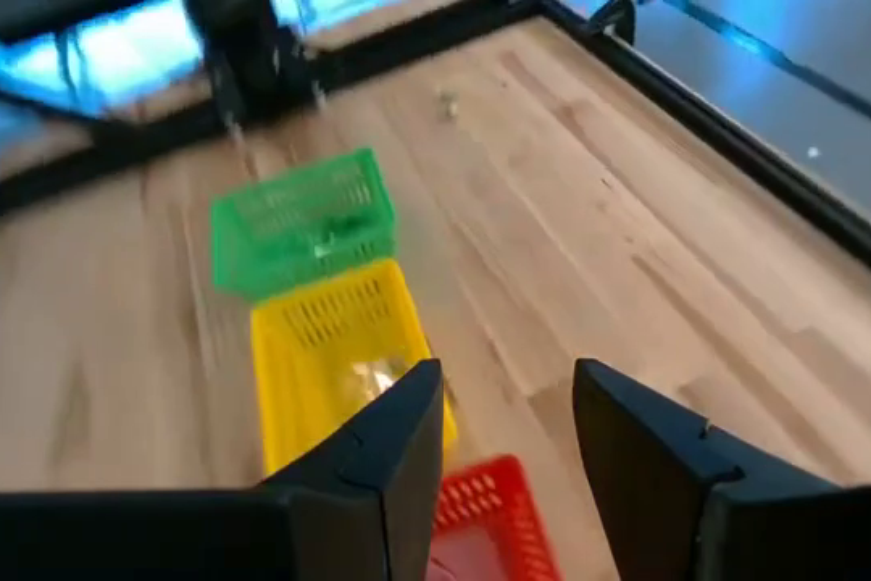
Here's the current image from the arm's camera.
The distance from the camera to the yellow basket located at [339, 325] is 16.2 inches.
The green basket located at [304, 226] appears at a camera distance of 19.5 inches.
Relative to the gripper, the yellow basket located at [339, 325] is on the left.
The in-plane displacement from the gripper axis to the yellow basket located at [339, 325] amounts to 4.4 inches left and 4.5 inches down.
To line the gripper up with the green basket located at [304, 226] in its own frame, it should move 6.5 inches left and 2.5 inches down.
